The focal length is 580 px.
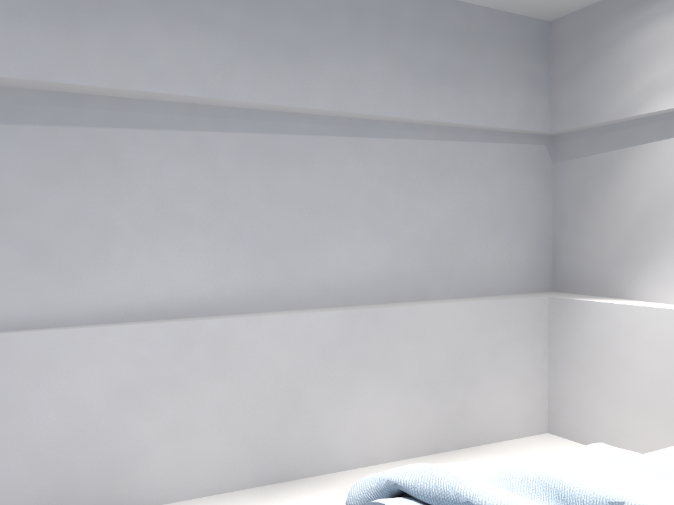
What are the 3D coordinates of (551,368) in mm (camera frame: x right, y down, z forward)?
(1397, 758, 3807)

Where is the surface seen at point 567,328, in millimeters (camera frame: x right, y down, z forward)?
(1461, 481, 3697)

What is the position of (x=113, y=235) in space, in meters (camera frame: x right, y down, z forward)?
(-1.08, -0.08, 2.83)

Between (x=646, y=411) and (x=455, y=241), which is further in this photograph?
(x=455, y=241)

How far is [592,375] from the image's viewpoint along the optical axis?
3.56 m

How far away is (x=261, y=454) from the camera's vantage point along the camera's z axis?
3067 millimetres

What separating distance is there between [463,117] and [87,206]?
2.24 metres

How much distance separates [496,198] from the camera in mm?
3888

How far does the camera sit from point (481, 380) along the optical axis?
3.62 m

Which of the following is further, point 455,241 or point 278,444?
point 455,241

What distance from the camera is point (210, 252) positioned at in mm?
3045

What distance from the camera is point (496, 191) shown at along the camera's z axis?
3888 millimetres

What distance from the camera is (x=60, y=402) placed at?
2.68 metres

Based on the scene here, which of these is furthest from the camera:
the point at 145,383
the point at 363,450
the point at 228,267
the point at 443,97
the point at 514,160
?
the point at 514,160

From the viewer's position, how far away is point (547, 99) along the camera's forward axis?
396cm

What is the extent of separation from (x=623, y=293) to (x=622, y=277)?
0.10m

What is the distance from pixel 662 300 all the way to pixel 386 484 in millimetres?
2351

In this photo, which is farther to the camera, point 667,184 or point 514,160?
point 514,160

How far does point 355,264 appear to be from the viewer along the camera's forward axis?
11.2 ft

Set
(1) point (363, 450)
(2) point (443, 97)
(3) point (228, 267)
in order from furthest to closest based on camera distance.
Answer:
(2) point (443, 97) > (1) point (363, 450) > (3) point (228, 267)

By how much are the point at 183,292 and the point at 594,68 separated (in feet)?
9.31

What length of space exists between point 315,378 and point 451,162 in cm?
161

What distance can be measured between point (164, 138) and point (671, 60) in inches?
109
